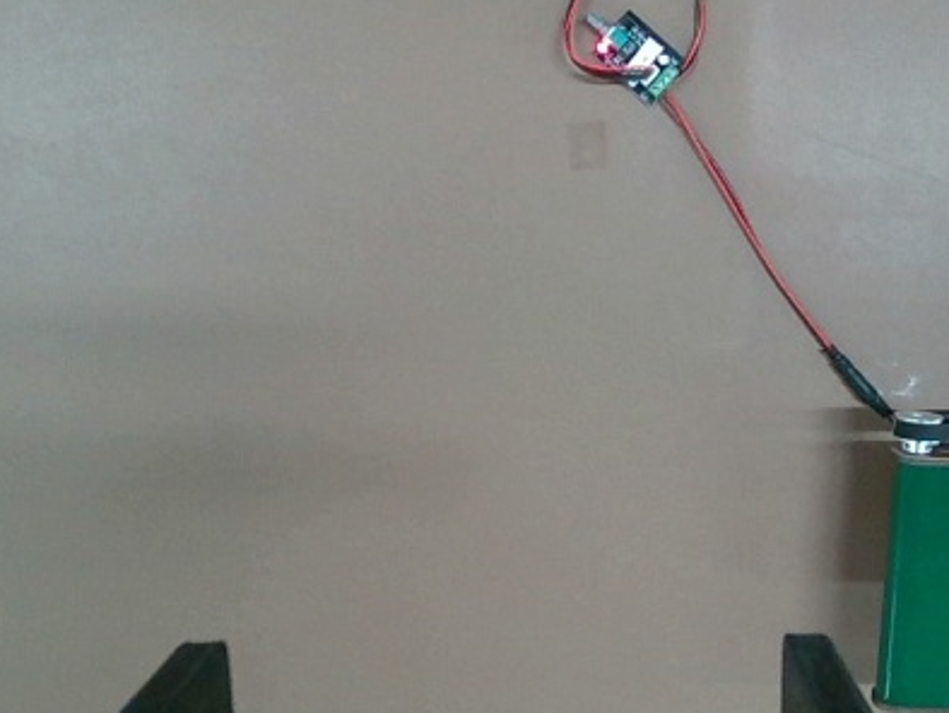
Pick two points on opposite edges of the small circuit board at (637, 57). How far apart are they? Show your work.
Actual span ≈ 5.6 cm
Opposite edges: (601, 24), (669, 85)
Apparent span = √((669 − 601)² + (85 − 24)²) = 91 px
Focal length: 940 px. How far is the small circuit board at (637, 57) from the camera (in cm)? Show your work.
Distance from the camera = focal length × actual span / apparent span = 940 × 5.6 / 91 = 57.8 cm
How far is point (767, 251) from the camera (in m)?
0.595
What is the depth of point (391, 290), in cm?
59.2
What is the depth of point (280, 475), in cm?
60.3
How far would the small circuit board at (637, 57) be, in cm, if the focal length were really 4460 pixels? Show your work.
Distance from the camera = focal length × actual span / apparent span = 4460 × 5.6 / 91 = 274.5 cm
